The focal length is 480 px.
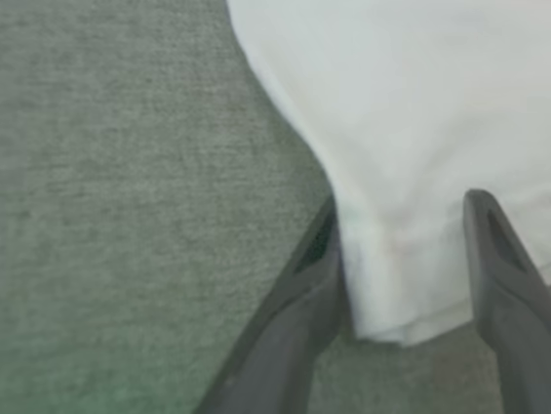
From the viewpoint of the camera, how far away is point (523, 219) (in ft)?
0.320

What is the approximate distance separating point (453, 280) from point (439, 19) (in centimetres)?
6.9

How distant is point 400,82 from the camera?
107 millimetres

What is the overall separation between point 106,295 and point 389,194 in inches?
2.13

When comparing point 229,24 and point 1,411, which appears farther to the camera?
point 229,24

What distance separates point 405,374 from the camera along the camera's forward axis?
0.083 meters

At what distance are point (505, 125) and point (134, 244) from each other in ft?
0.274

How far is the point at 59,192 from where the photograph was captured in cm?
8.9

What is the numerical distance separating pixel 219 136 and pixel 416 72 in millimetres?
50

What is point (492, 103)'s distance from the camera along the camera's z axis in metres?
0.106

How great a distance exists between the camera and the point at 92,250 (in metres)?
0.086

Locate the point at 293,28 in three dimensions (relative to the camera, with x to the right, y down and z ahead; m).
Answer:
(0.004, -0.041, 0.111)

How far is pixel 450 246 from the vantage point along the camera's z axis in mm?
96

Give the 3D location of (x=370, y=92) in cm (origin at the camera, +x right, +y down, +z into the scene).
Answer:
(2.2, -2.6, 10.6)

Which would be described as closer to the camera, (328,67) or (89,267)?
(89,267)

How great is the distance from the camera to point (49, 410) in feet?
0.255

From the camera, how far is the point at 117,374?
7.9 cm

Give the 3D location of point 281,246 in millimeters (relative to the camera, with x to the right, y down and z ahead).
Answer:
(2, 7, 89)

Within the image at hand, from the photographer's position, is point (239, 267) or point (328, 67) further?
point (328, 67)

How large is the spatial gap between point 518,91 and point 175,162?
0.270 ft
